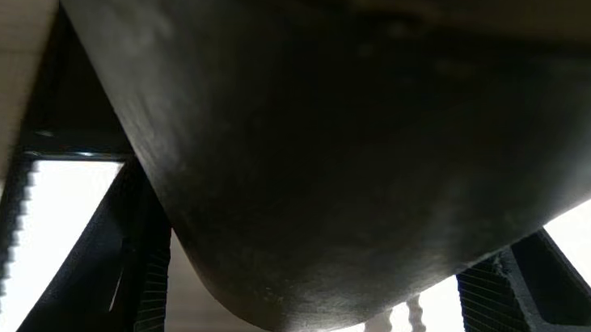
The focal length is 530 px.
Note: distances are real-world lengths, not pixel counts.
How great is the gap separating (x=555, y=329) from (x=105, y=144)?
0.141 metres

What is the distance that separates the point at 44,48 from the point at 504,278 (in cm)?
17.3

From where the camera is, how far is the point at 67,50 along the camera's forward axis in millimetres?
192

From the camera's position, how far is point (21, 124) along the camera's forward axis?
172 mm

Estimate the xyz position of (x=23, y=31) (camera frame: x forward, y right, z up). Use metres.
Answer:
(0.264, -0.140, 0.070)

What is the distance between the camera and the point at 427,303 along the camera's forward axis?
0.186 meters

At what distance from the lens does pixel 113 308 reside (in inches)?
3.24

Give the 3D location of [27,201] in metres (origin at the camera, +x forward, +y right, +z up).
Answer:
(0.160, -0.085, -0.011)

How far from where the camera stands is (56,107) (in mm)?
179

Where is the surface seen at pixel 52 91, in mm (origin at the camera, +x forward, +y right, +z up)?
(182, -86, 26)

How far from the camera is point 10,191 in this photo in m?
0.160

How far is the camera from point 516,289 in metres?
0.093

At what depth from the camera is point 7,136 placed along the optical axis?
24.8cm

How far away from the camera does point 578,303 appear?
9.3 cm
